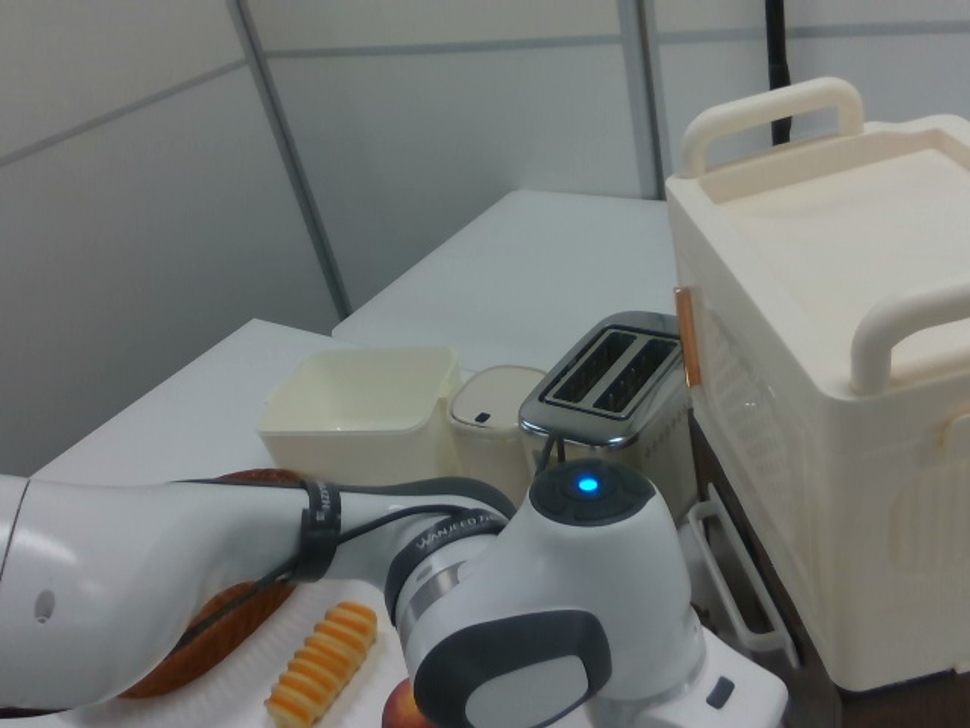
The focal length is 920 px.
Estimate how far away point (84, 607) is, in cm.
42.2
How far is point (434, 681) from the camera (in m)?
0.51
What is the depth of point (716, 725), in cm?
53.9
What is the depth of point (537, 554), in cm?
50.5
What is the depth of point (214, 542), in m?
0.51
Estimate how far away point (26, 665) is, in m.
0.41
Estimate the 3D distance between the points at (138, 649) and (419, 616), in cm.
15.5
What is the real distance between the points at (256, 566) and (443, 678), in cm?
14.0
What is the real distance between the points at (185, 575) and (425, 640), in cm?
13.5
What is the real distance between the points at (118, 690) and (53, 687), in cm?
3.5
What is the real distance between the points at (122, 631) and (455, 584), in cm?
18.1
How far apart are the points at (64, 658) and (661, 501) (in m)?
0.32
